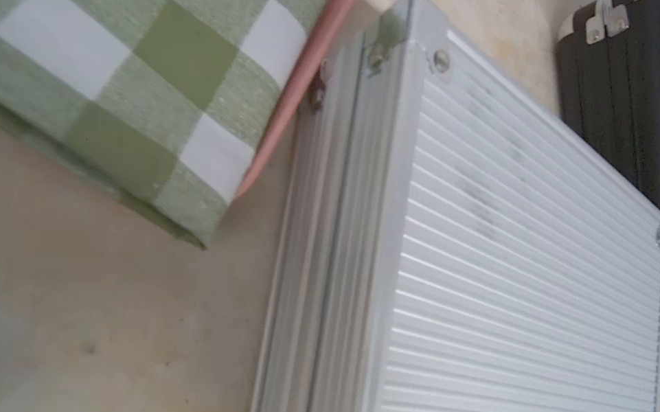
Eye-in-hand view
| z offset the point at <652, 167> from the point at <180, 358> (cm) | 11.1 |
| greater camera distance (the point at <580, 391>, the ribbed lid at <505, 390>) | point at <580, 391> |
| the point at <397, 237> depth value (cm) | 12.9 |
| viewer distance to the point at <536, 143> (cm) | 17.3 |
